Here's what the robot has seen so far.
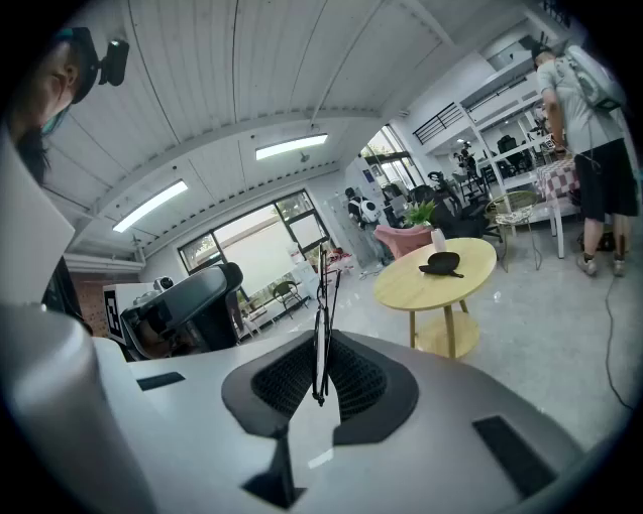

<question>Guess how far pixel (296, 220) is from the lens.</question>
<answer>389cm.</answer>
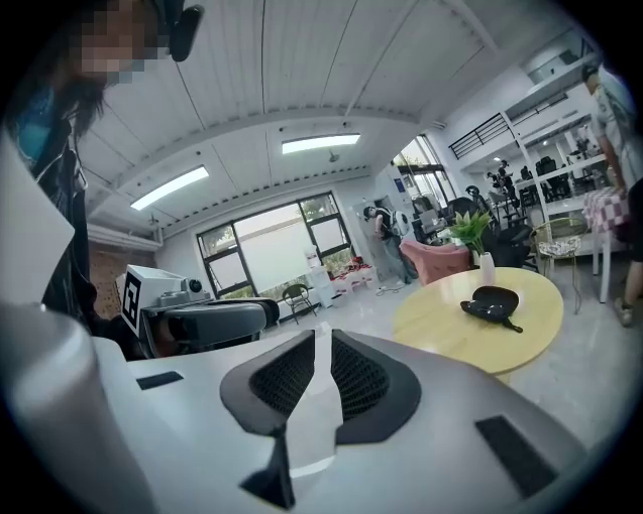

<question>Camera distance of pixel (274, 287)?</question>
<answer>337cm.</answer>
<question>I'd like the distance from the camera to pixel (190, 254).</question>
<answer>276cm.</answer>
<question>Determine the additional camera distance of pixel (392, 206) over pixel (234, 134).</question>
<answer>190cm.</answer>
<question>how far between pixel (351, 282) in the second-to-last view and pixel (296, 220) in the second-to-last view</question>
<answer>210cm.</answer>
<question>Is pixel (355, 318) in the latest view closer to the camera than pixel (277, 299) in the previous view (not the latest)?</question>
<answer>Yes.</answer>
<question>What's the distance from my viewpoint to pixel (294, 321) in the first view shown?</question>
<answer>274cm.</answer>
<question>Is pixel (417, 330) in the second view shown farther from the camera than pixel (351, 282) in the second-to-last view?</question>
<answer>No.</answer>
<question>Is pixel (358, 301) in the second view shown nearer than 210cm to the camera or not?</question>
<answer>No.</answer>
